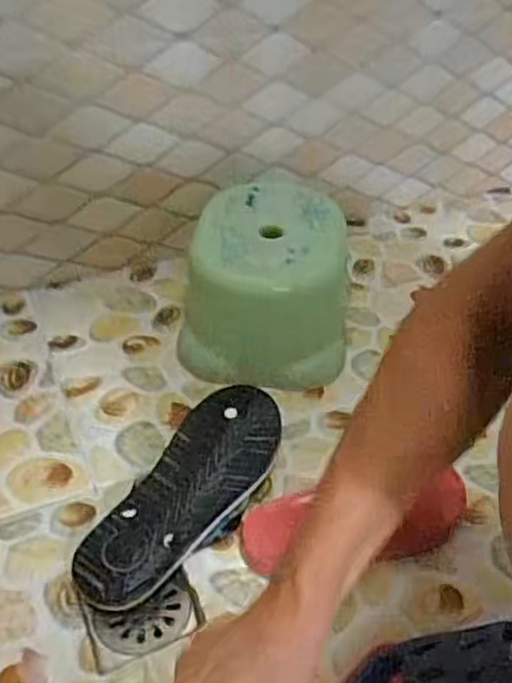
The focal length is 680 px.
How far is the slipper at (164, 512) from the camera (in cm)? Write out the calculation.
Edge pixels: (269, 394), (92, 606)
Actual span across the line of sight ~ 27.6 cm
Span in the image = sqrt((269 - 92)**2 + (606 - 394)**2) = 276 px
Depth = focal length * actual span / span in the image = 680 * 27.6 / 276 = 68.0 cm
